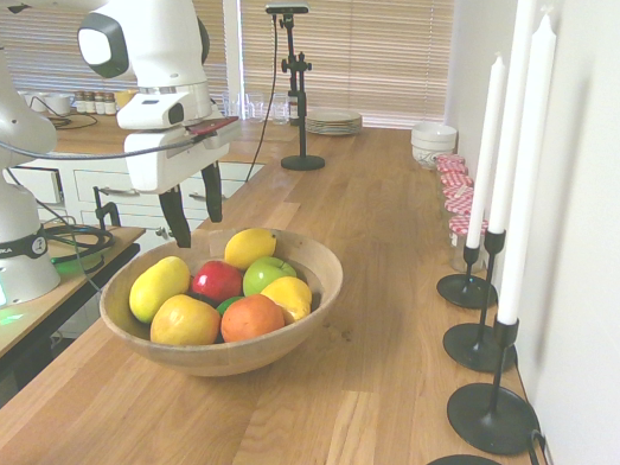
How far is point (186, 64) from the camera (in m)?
0.594
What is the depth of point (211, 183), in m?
0.713
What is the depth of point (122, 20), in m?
0.580
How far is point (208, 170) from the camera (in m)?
0.706
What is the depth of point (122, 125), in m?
0.563
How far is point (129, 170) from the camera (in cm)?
56.7
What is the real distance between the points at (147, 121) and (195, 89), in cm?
8.0
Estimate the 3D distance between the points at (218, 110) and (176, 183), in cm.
14.7
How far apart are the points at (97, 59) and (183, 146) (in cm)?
15.3
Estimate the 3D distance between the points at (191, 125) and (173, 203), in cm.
10.7
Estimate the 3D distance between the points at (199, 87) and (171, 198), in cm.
15.2
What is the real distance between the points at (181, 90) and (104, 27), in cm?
12.0
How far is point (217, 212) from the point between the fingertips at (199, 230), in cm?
4.3
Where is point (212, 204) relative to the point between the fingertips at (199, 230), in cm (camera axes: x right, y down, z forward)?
1.0, -3.8, 2.8
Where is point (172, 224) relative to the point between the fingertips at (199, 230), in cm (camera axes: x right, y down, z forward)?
-1.5, -1.4, -5.9
